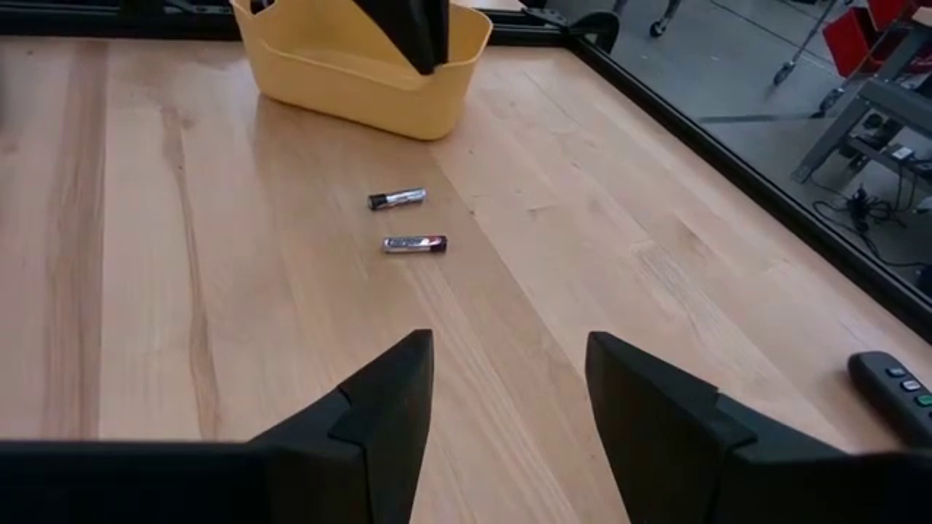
* **the battery @ (396, 245) from gripper fingertips:** 21.2 cm
* **the yellow tray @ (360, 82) from gripper fingertips:** 32.1 cm
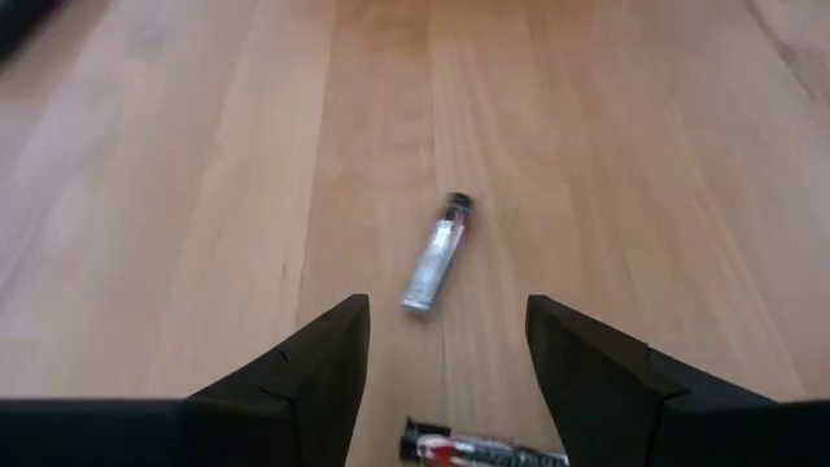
* **the battery @ (454, 221) from gripper fingertips:** 4.7 cm
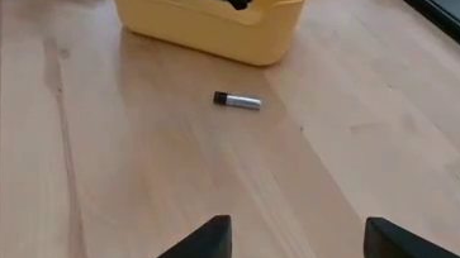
* **the yellow tray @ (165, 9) from gripper fingertips:** 33.4 cm
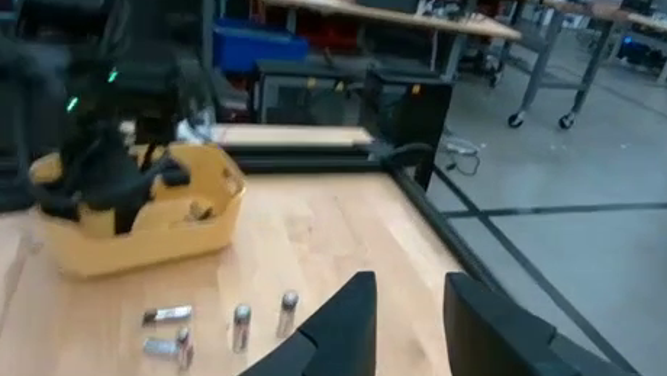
* **the yellow tray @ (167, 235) from gripper fingertips:** 44.5 cm
